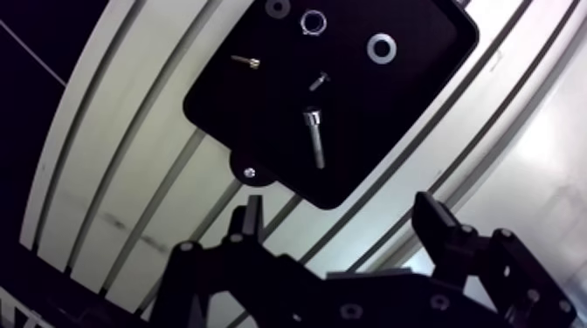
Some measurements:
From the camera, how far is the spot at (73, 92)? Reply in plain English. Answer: The spot at (73, 92) appears at a camera distance of 9.5 inches.
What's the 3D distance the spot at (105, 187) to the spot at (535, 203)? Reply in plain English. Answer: From the spot at (105, 187) to the spot at (535, 203) it is 17.8 inches.
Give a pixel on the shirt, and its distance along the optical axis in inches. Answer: No shirt in view, so I can't say.
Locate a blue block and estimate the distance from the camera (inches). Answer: I can't spot any blue block.
